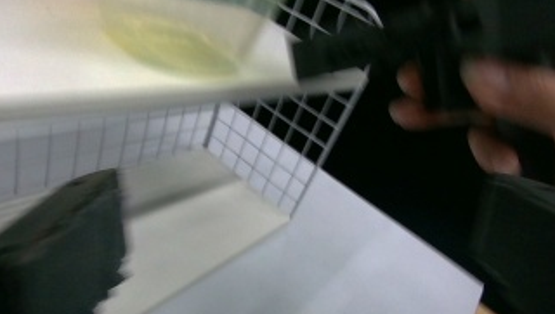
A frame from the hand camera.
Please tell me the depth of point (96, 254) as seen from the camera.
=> 72 mm
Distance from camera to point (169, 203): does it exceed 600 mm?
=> No
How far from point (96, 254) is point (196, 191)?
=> 341 mm
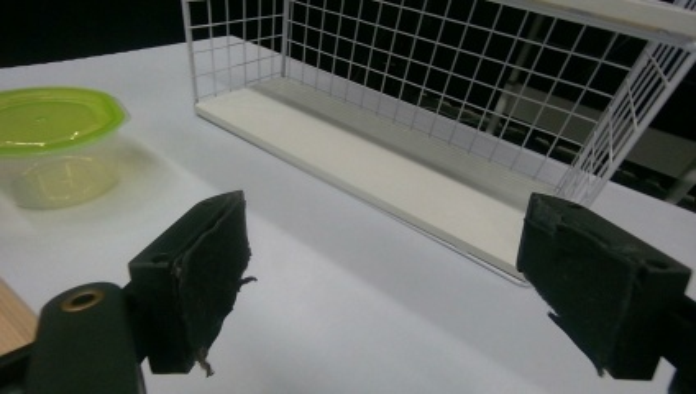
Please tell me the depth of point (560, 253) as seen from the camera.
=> 78 mm
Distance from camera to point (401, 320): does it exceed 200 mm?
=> Yes
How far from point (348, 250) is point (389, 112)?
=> 277 mm
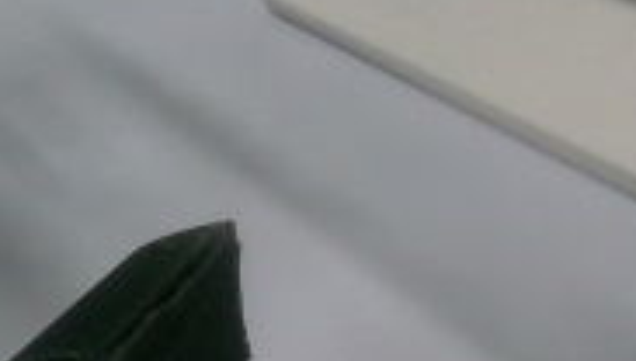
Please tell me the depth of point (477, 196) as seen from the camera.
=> 265 mm
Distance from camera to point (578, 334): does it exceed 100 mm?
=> Yes
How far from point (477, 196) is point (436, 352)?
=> 65 mm
